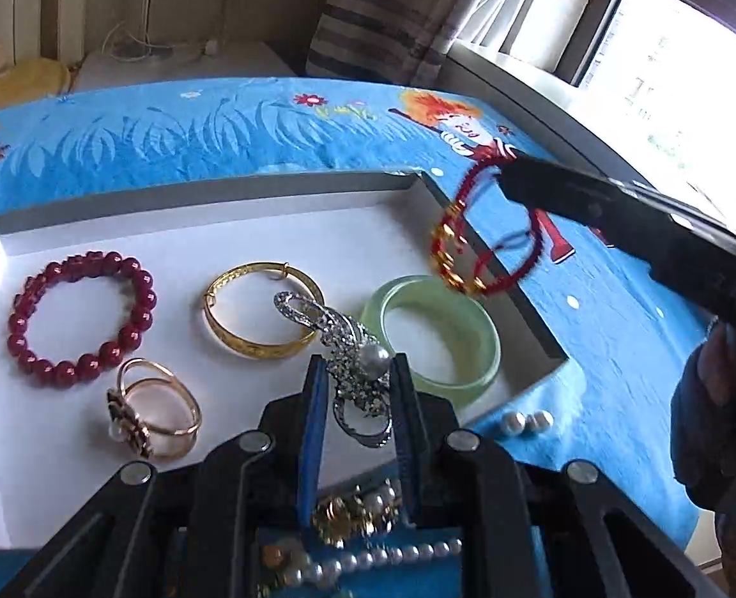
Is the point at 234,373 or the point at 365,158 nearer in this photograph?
the point at 234,373

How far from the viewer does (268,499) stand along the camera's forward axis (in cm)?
6.8

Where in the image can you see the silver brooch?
[345,343]

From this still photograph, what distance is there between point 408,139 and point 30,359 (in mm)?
370

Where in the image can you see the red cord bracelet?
(480,250)

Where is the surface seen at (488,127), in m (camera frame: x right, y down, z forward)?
(0.166, -0.231, 0.484)

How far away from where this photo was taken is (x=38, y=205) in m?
0.152

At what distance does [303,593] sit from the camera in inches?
4.66

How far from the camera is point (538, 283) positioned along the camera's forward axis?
288 mm

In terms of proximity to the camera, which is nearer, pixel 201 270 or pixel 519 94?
pixel 201 270

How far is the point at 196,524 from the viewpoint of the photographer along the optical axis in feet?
0.179

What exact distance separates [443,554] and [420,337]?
11.6cm

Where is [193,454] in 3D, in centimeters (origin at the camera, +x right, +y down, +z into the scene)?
(-7.0, 6.4, 14.0)

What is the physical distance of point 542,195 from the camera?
0.122m

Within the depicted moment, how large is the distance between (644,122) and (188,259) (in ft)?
3.489

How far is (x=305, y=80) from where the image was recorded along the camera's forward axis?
1.340 ft

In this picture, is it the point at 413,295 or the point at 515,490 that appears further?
the point at 413,295

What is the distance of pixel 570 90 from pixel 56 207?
3.022 feet

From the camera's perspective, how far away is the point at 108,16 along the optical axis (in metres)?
0.624
